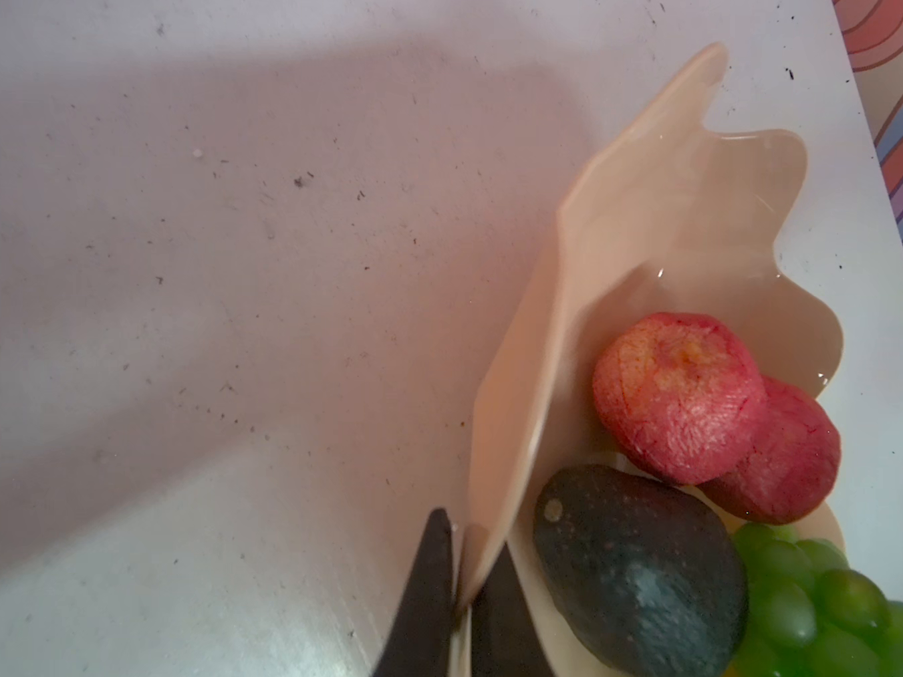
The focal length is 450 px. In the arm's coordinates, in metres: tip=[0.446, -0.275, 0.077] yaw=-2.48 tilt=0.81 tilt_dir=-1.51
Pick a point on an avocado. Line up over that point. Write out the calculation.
Avocado: pixel (639, 559)
Where the gripper would land: (351, 481)
Gap right in the picture ≈ 0.075 m
Gap up in the picture ≈ -0.021 m
Picture right, in the arm's axes = (cos(yaw), sin(yaw)) = (cos(-2.48), sin(-2.48)) = (-0.789, -0.614)
Picture up, in the arm's axes = (-sin(yaw), cos(yaw)) = (0.614, -0.789)
Move = gap right · picture right + gap up · picture up = 0.075 · (-0.789, -0.614) + (-0.021) · (0.614, -0.789) = (-0.072, -0.029) m
New position = tip + move = (0.446, -0.275) + (-0.072, -0.029) = (0.374, -0.304) m
Length of the move = √((-0.072)² + (-0.029)²) = 0.078 m
Lined up before the move (within 0.02 m)? 0.078 ≥ 0.02, so no
